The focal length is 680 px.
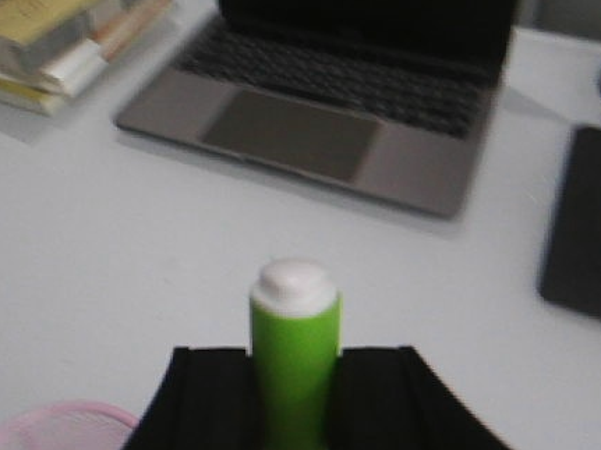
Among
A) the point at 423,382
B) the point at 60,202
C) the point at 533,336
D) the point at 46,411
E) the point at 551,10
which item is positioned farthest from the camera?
the point at 551,10

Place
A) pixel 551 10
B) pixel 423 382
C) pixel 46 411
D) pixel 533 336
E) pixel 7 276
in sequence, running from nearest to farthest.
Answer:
pixel 423 382 → pixel 46 411 → pixel 533 336 → pixel 7 276 → pixel 551 10

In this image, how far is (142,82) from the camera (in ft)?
2.11

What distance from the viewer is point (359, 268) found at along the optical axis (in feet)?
1.59

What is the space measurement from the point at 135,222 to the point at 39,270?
0.252ft

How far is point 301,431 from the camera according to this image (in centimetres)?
11.3

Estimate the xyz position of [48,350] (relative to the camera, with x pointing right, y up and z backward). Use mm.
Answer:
(-160, -80, -435)

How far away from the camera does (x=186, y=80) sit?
633 millimetres

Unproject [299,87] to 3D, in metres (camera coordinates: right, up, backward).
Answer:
(-0.001, 0.126, -0.626)

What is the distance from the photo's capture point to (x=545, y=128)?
597 mm

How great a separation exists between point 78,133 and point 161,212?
130 mm

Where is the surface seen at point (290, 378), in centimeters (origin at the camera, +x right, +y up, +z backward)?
(-0.2, -2.4, -10.8)

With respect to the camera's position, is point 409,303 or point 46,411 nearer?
point 46,411

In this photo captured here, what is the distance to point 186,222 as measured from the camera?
1.693 feet

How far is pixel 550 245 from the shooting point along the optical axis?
0.50 m

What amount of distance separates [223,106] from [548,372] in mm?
344

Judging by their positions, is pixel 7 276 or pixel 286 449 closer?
pixel 286 449

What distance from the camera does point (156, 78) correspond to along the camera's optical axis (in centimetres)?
63.4

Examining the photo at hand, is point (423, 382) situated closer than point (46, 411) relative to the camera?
Yes

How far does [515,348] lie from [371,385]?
36.1 cm

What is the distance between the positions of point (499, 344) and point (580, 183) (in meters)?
0.18

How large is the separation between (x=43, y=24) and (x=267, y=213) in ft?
0.85

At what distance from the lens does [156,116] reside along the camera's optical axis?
1.956 ft
